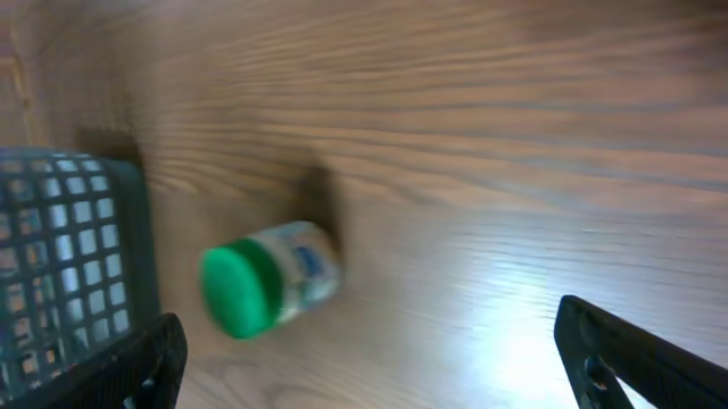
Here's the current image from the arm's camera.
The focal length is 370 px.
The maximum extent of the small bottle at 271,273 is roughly 3.8 inches.
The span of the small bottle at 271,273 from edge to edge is 2.4 inches.
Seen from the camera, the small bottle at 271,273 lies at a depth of 9.2 inches.
